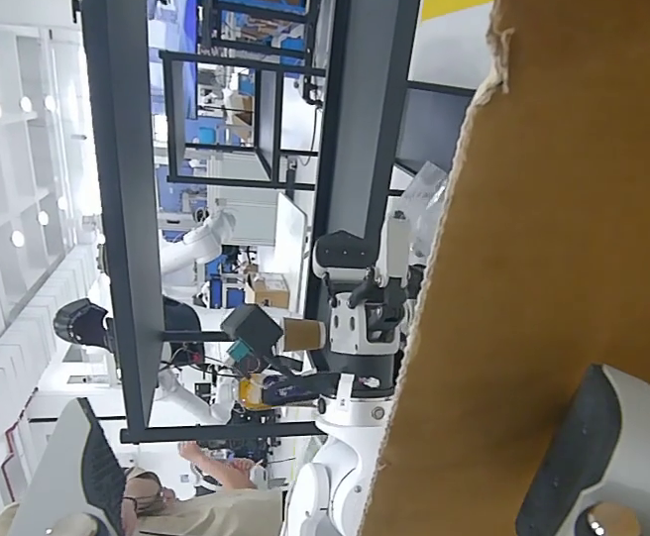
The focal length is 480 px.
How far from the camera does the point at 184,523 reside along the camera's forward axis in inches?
34.17

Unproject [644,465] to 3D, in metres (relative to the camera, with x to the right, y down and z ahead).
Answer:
(0.055, 0.034, 0.074)

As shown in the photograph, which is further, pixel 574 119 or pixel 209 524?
pixel 209 524

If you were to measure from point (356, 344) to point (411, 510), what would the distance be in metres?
0.270

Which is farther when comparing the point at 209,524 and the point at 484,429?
the point at 209,524

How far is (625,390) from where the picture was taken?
8.8 centimetres

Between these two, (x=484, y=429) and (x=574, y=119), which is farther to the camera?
(x=484, y=429)

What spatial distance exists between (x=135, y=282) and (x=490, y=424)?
66.8 centimetres

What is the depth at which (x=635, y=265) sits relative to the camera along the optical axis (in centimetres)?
10.2

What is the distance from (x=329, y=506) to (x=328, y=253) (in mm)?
229

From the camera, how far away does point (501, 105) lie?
8.4 cm

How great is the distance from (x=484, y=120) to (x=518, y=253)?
2.7 cm

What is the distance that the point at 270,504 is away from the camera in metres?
0.934

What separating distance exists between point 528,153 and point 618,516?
0.208 ft

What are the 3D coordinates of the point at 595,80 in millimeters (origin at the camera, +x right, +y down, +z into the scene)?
(46, -32, 85)

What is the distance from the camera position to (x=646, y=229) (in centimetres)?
9.9

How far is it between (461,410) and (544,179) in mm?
54

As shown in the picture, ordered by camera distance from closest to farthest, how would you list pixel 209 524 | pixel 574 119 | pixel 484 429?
1. pixel 574 119
2. pixel 484 429
3. pixel 209 524

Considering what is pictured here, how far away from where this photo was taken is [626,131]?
0.089 meters

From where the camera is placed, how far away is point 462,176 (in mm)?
87

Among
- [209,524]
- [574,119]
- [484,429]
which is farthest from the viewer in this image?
[209,524]

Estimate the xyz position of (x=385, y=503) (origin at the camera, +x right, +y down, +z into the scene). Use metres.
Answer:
(0.015, 0.064, 0.117)

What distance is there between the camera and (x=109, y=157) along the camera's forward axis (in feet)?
2.001
